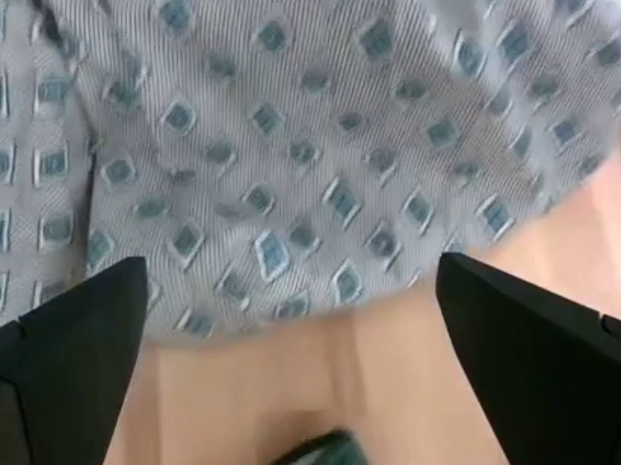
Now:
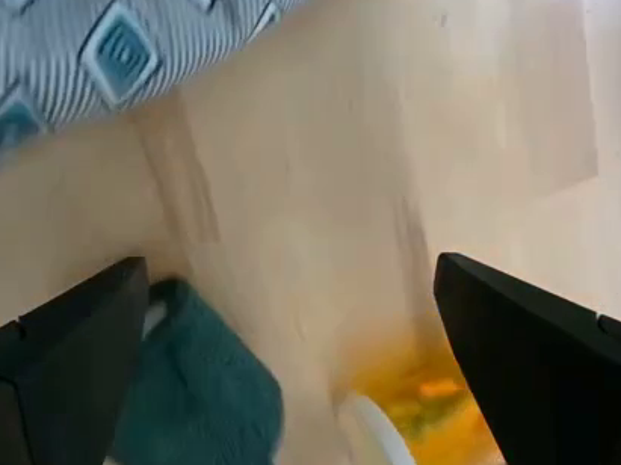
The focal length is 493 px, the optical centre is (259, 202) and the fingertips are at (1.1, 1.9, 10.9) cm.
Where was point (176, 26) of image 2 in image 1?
[371, 275]
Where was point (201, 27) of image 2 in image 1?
[381, 279]
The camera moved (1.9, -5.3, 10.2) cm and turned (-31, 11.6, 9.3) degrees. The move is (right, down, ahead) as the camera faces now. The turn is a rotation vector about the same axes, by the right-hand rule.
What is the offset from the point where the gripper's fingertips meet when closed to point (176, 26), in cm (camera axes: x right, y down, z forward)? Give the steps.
In image 1: (371, 275)
Lens distortion: small
Corrected for the turn = (371, 275) rotated by (31, -11.6, -9.3) degrees = (260, -13)
Disparity in x = 260 − 176 = 84 px
Pixels from centre = 260 − 259 = 1 px
Depth = (focal length × move right − pixels from centre × move ahead) / disparity = (493 × 1.9 − 1 × 10.2) / 84 = (936.7 − 10.2) / 84 = 926.5 / 84 = 11.0 cm
Right of the camera = (x − centre x) × depth / focal length = (176 − 259) × 11.0 / 493 = -1.9 cm
Down from the camera = (y − centre y) × depth / focal length = (26 − 202) × 11.0 / 493 = -3.9 cm
Offset = (right, down, depth) − fingertips = (-1.9, -3.9, 11.0) − (1.1, 1.9, 10.9) = (-3.0, -5.8, 0.1) cm
If I closed now, would that point be between the fingertips? no
